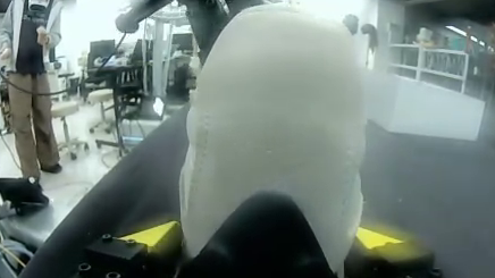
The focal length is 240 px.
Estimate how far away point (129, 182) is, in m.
0.181
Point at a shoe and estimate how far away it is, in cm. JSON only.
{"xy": [273, 116], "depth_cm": 7.4}
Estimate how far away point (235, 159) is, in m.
0.076
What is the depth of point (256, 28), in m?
0.075
